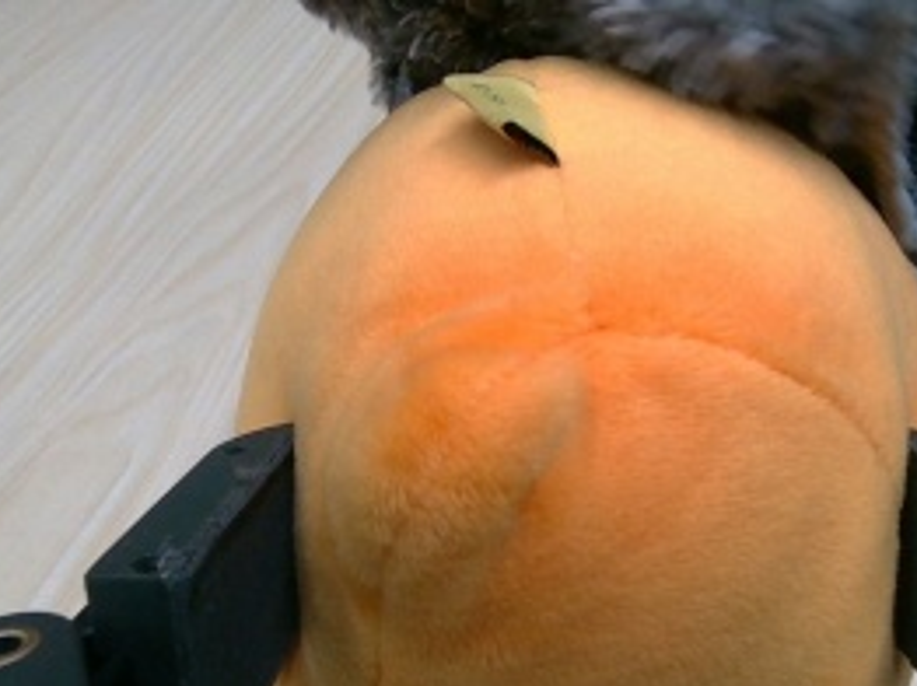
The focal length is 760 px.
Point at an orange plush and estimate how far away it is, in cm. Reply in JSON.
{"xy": [596, 362], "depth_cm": 6.7}
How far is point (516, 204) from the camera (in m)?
0.073
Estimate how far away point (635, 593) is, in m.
0.067
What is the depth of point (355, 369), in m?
0.073
